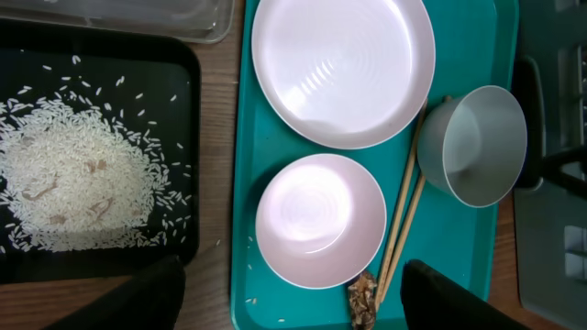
**If this image were projected onto a see-through screen, is the black tray at [153, 60] on the left or right for viewers behind the screen?**
right

**Which way should the teal tray at [451, 237] slide to get closer to the centre of the photo, left or right?**
left

**Which half of the photo should I crop off to remove the part of the black tray at [153, 60], left or right?**
left

